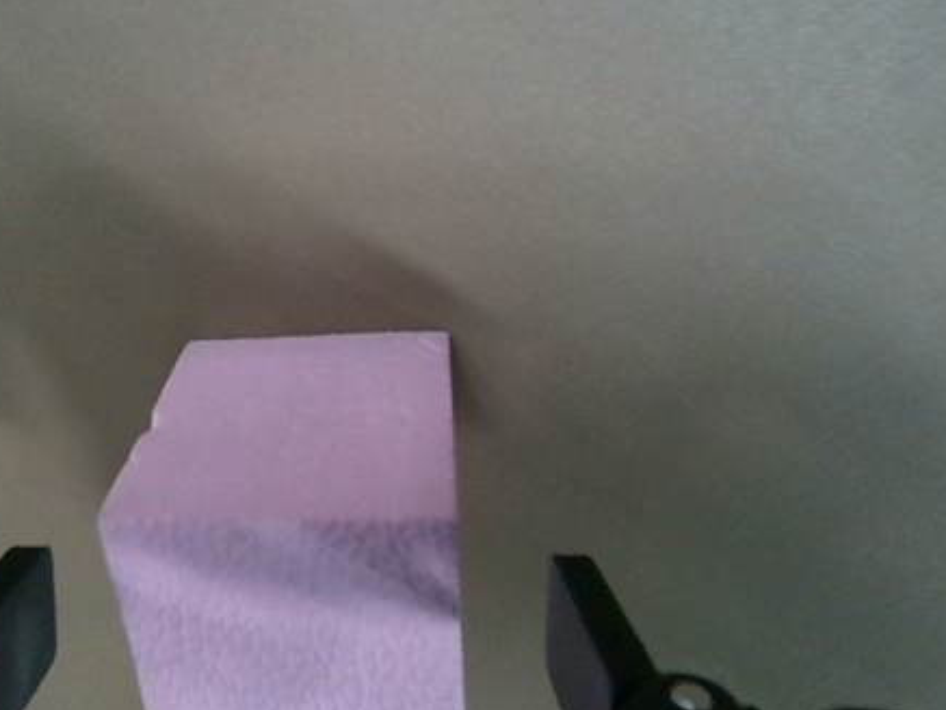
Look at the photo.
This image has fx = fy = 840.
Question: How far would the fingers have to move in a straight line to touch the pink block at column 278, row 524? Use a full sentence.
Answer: Measured at the fingertips, my distance to the pink block at column 278, row 524 is 37 mm.

